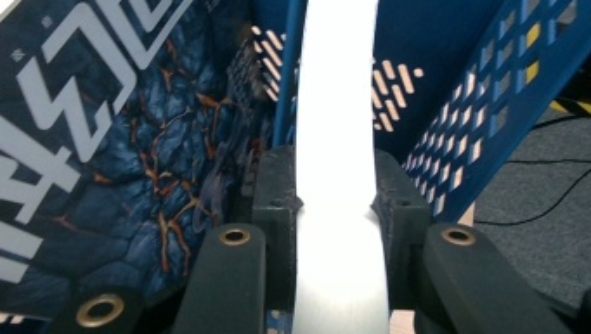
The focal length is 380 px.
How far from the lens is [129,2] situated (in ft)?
0.434

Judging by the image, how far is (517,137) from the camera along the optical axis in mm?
126

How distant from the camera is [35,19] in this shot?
0.101m

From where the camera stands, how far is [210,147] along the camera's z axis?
0.736 feet

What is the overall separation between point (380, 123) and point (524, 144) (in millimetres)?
952

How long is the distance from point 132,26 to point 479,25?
6.77 inches

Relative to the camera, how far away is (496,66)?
0.165 meters

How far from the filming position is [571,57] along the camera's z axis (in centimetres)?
10.6

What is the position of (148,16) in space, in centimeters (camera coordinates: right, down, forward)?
(-5.8, -5.9, 14.4)

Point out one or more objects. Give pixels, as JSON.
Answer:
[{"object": "thin white-edged magazine", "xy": [338, 118]}]

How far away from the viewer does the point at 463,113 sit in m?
0.194

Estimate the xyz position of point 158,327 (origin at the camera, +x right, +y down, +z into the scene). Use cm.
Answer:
(-2.4, 2.8, 6.7)

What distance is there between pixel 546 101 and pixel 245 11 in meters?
0.166

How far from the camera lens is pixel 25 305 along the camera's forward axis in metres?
0.120

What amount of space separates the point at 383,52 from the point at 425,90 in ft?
0.143

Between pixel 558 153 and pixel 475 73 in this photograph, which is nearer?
pixel 475 73

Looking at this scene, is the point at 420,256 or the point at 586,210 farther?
the point at 586,210

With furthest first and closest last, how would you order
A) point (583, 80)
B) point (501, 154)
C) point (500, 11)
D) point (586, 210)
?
point (583, 80) > point (586, 210) > point (500, 11) > point (501, 154)
